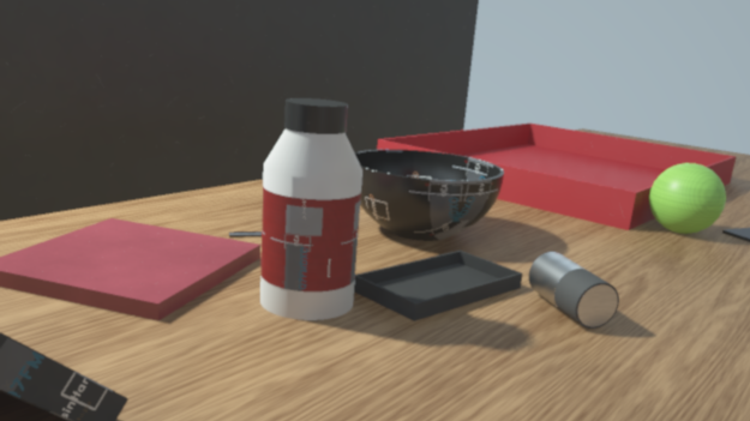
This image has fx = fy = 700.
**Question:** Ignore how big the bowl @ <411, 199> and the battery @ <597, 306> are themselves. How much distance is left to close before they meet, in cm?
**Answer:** 8

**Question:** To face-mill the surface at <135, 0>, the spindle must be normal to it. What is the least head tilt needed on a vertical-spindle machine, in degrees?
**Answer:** 90

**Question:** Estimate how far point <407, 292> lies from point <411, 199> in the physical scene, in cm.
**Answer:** 8

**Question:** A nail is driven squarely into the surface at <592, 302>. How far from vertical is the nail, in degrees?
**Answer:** 90

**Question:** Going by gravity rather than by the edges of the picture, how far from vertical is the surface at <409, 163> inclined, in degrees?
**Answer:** 8

